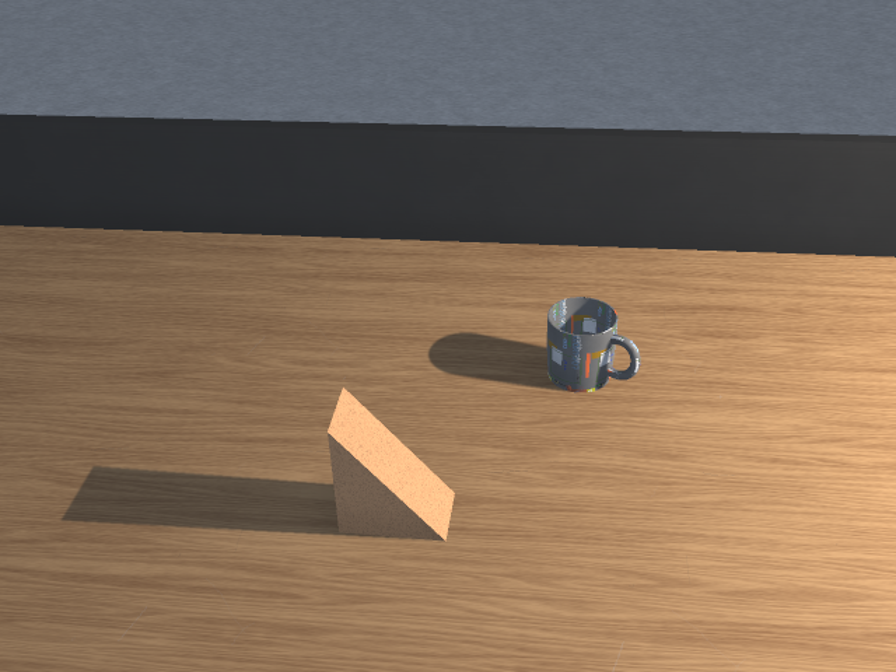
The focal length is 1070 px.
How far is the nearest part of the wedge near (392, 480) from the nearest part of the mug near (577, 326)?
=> 0.187 meters
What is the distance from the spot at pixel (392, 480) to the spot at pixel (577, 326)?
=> 0.313 meters
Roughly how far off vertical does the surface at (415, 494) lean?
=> 39 deg
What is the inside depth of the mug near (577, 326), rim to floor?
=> 0.071 meters
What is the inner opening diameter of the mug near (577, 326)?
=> 0.068 meters
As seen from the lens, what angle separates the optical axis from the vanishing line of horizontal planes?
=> 35 deg
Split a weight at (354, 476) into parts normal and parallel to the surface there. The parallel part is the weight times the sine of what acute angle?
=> 90 deg
